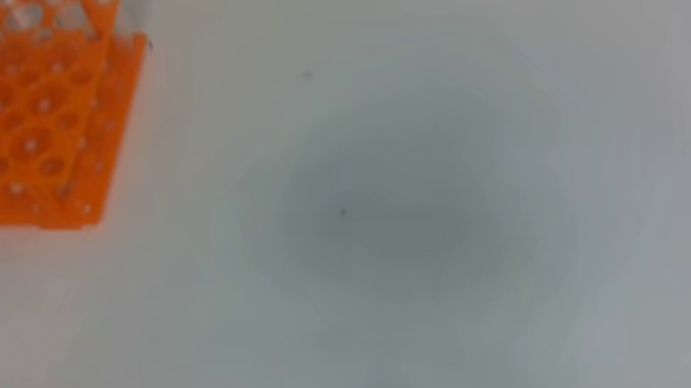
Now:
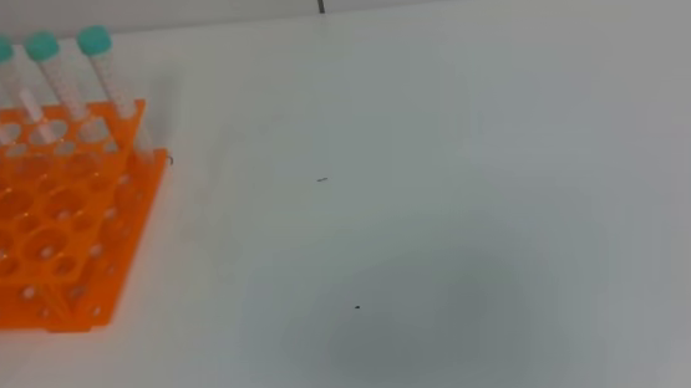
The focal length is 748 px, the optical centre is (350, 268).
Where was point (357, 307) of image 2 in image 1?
[344, 210]
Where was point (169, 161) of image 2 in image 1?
[149, 46]
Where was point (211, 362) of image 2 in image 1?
[202, 262]
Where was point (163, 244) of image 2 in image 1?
[148, 137]
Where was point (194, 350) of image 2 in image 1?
[185, 249]
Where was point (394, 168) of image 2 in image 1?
[381, 61]
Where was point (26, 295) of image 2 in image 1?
[14, 190]
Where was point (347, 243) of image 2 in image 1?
[334, 141]
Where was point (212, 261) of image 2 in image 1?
[198, 158]
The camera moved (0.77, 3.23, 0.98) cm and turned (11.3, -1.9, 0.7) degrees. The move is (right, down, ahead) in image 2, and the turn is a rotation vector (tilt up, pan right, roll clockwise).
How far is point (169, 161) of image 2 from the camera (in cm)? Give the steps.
Match in image 1: (149, 46)
Lens distortion: small
With the camera's turn undone = (149, 46) rotated by (-11.3, 1.9, -0.7) degrees = (181, 203)
Shift in y = 203 - 161 = 42 px
Pixels from centre = 203 - 268 = -65 px
Depth = (focal length * move down - pixels from centre * move ahead) / shift = (748 * 3.23 - (-65) * 0.98) / 42 = (2416.04 - (-63.7)) / 42 = 2479.74 / 42 = 59.0 cm
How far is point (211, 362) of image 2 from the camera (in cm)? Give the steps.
Match in image 1: (202, 262)
Lens distortion: small
With the camera's turn undone = (202, 262) rotated by (-11.3, 1.9, -0.7) degrees = (226, 413)
Shift in y = 413 - 362 = 51 px
Pixels from centre = 413 - 268 = 145 px
Depth = (focal length * move down - pixels from centre * move ahead) / shift = (748 * 3.23 - 145 * 0.98) / 51 = (2416.04 - 142.1) / 51 = 2273.94 / 51 = 44.6 cm
